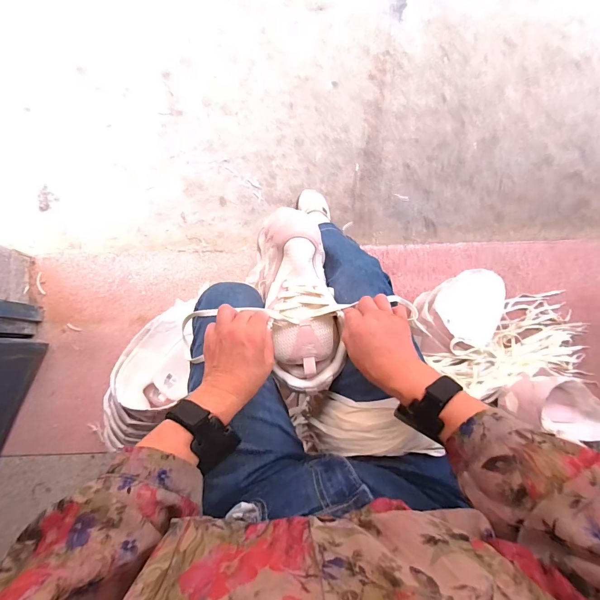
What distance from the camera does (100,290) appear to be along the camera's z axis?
0.896 m

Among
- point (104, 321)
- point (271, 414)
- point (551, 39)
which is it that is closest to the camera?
point (271, 414)

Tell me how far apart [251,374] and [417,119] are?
3.331ft

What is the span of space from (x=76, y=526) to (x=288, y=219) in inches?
16.19

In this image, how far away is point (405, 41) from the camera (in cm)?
107.9

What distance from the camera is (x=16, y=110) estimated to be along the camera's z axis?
1051 millimetres

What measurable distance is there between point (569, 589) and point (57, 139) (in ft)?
4.548

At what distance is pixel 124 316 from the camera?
2.927ft

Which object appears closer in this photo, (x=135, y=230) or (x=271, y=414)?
(x=271, y=414)

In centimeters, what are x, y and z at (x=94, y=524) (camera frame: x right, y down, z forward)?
(-14.8, 16.1, 24.7)

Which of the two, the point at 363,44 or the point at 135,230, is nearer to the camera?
the point at 135,230

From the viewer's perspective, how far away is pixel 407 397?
351mm

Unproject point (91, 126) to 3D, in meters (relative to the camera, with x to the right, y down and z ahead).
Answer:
(-0.631, -0.525, 1.040)

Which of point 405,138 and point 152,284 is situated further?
point 405,138

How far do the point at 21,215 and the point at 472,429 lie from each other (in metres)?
1.174

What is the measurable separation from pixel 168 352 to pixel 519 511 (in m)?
0.542

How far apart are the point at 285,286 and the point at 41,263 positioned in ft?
2.598

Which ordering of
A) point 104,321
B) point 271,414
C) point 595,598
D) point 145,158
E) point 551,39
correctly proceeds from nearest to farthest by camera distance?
point 595,598 → point 271,414 → point 104,321 → point 145,158 → point 551,39

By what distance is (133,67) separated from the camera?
3.517 feet

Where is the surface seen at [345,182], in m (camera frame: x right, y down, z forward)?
(0.130, -0.336, 0.980)

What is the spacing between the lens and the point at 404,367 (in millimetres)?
366

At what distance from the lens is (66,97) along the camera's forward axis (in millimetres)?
1053

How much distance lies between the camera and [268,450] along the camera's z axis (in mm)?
428
